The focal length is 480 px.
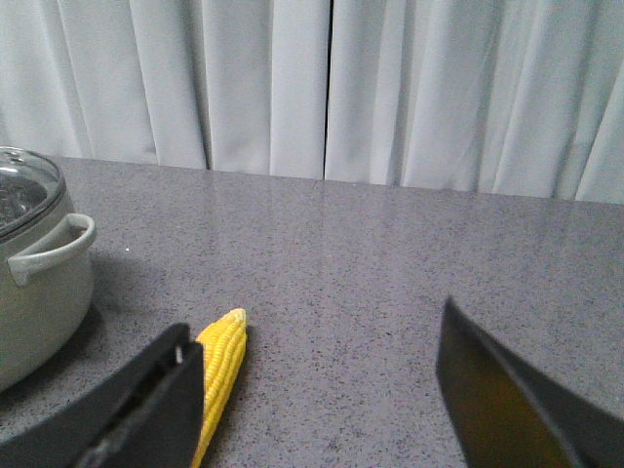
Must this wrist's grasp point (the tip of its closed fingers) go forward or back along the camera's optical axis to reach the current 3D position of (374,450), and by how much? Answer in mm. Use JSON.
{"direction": "forward", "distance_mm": 233}

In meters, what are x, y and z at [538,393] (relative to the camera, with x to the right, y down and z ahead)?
(0.037, 0.028, 0.079)

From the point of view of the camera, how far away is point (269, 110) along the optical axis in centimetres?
76.3

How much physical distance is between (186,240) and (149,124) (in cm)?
28.2

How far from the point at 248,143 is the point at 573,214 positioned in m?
0.506

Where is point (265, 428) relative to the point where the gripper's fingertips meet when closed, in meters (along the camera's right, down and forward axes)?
(-0.036, 0.123, 0.248)

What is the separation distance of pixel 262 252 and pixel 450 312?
0.484 metres

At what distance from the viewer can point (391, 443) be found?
355mm

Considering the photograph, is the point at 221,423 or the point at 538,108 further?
the point at 538,108

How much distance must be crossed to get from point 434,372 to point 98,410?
0.382m

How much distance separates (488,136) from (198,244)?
1.498 ft

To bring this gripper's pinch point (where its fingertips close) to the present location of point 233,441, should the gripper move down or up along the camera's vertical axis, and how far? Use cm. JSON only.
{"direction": "down", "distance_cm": 12.8}

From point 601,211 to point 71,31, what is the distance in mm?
832

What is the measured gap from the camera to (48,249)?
0.364m

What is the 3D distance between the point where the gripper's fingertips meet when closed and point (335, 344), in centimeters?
34.0

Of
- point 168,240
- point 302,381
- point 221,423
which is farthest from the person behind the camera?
point 168,240

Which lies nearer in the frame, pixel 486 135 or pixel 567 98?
pixel 567 98

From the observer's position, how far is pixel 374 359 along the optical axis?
1.412 feet

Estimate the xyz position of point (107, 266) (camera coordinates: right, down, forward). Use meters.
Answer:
(-0.229, 0.050, 0.549)

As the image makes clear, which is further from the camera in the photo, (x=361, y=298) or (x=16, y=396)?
(x=361, y=298)

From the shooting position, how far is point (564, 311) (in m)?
0.501

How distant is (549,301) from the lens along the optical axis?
514 millimetres

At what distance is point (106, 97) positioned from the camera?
77.5cm

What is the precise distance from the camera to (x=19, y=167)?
461mm

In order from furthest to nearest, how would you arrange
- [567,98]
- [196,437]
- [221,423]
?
[567,98]
[221,423]
[196,437]

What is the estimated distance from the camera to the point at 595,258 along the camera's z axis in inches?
23.39

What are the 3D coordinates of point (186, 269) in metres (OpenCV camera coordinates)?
(-0.140, 0.054, 0.549)
